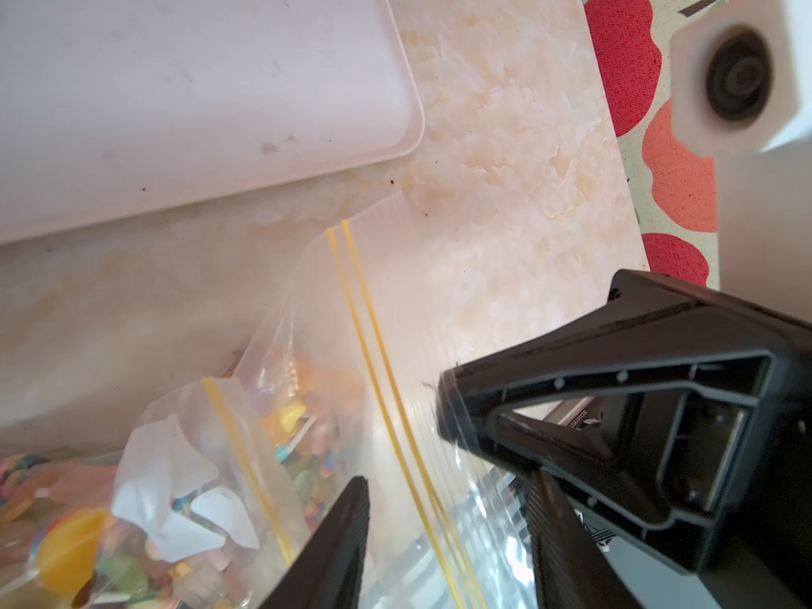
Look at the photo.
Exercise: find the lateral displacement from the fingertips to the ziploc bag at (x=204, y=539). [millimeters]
left: 89
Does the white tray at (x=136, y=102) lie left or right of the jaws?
left
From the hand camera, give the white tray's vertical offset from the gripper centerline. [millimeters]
up: 91
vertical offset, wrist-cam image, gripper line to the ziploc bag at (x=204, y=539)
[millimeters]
down: 47
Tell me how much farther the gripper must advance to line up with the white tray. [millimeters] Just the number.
156
